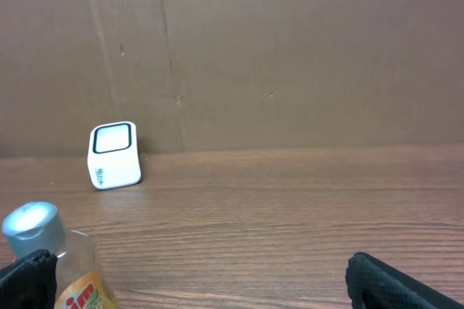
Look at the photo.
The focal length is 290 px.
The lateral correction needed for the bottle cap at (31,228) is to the left.
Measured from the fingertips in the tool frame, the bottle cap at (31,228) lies 112 mm to the left, 43 mm down and 74 mm forward.
